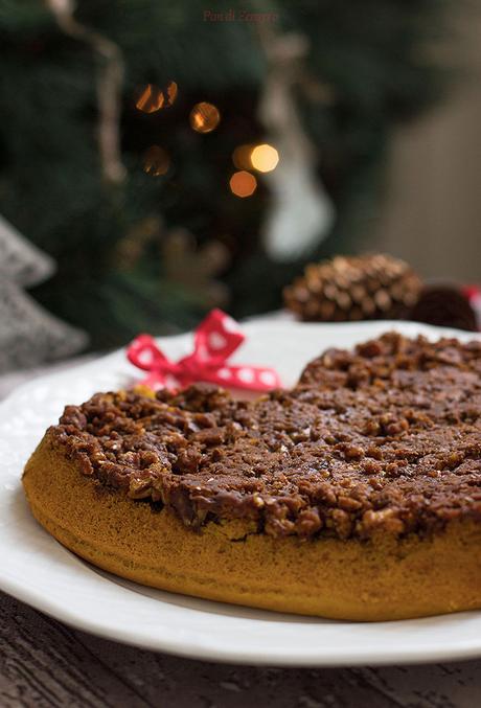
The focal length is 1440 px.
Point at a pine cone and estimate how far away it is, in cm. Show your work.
Location: (353, 290)
Endpoints: (284, 296), (420, 282)
Size in pixels = √((420 − 284)² + (296 − 282)²) = 137 px
Real size ≈ 8.2 cm
Depth = focal length × real size ÷ size in pixels = 1440 × 8.2 ÷ 137 = 86.2 cm
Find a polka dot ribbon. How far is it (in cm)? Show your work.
Location: (202, 359)
Endpoints: (127, 356), (276, 372)
Size in pixels = √((276 − 127)² + (372 − 356)²) = 150 px
Real size ≈ 7.3 cm
Depth = focal length × real size ÷ size in pixels = 1440 × 7.3 ÷ 150 = 70.1 cm
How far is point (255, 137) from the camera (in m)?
1.00
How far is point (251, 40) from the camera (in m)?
0.93
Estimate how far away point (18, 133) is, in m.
0.85
